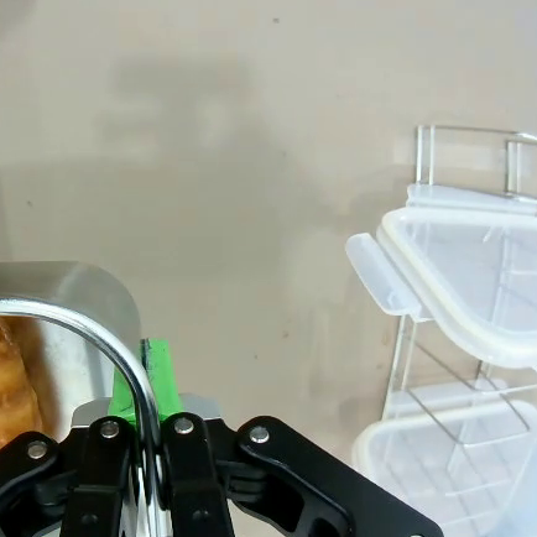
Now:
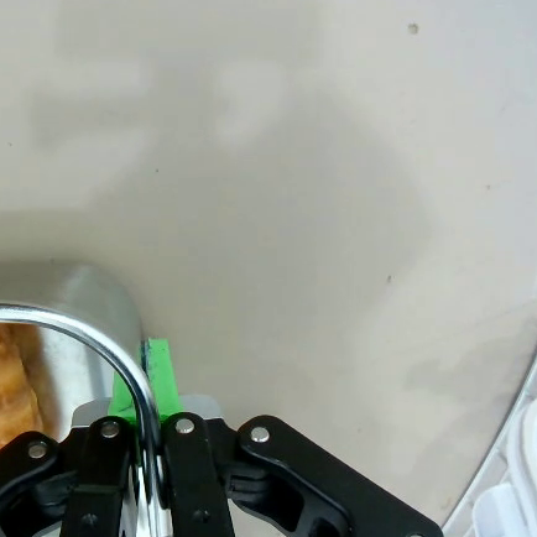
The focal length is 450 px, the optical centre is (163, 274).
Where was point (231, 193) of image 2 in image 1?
[188, 127]
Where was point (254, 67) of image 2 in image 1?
[195, 65]
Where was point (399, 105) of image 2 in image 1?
[273, 77]
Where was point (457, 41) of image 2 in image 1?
[306, 40]
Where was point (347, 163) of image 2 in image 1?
[246, 108]
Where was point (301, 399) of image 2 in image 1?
[239, 243]
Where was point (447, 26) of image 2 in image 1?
[300, 33]
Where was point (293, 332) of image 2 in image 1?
[228, 200]
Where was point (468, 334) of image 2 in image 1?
[341, 203]
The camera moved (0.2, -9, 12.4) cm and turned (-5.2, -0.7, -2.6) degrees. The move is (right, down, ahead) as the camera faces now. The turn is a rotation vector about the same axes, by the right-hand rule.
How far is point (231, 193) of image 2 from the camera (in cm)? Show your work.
In image 1: (188, 127)
Lens distortion: too large to triangulate
Depth ≈ 13.8 cm
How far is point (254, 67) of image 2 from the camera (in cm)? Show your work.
In image 1: (195, 65)
Lens distortion: too large to triangulate
Depth ≈ 12.6 cm
